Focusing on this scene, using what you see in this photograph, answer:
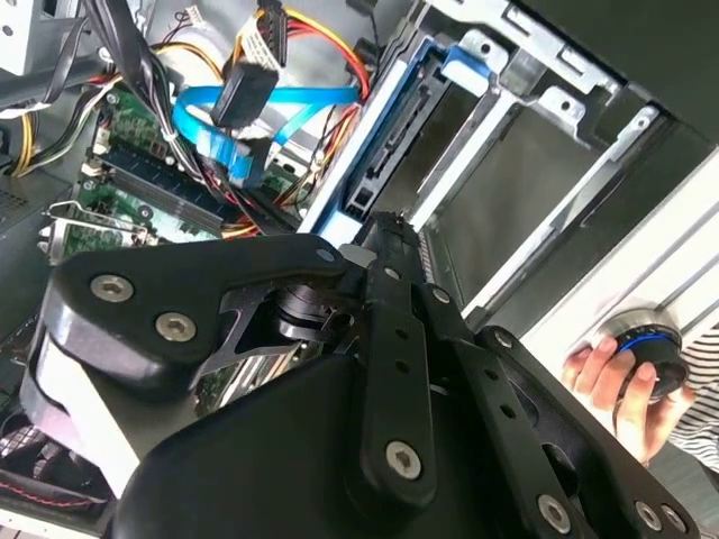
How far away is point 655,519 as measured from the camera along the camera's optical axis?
78 mm

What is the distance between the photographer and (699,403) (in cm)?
67.9

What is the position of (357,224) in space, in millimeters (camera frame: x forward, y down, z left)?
(186, -18, 0)

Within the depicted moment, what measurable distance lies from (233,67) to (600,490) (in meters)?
0.145

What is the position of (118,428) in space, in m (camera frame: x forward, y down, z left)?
(0.061, 0.022, 0.033)

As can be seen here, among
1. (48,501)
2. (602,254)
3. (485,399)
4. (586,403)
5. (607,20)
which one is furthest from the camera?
(586,403)

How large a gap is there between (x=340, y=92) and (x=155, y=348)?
175 millimetres

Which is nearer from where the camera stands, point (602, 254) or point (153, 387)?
point (153, 387)

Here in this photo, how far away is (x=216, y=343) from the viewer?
7.3cm

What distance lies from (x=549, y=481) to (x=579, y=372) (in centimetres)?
38.1

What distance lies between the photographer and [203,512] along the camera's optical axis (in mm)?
52

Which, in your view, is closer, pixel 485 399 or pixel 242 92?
pixel 485 399

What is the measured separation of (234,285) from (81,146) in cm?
30.9

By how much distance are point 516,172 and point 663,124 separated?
11.0 centimetres

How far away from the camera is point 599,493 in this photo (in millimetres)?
85

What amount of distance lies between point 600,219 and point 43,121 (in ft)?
1.172

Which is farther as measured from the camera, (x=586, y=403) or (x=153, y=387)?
(x=586, y=403)

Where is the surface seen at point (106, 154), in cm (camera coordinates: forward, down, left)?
(29.5, -7.6, 16.8)

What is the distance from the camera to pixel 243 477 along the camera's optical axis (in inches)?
2.26

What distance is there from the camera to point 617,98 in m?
0.146

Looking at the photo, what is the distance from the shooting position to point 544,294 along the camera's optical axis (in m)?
0.180

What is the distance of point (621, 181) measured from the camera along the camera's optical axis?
154mm

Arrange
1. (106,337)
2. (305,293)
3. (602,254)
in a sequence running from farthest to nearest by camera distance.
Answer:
(602,254), (305,293), (106,337)
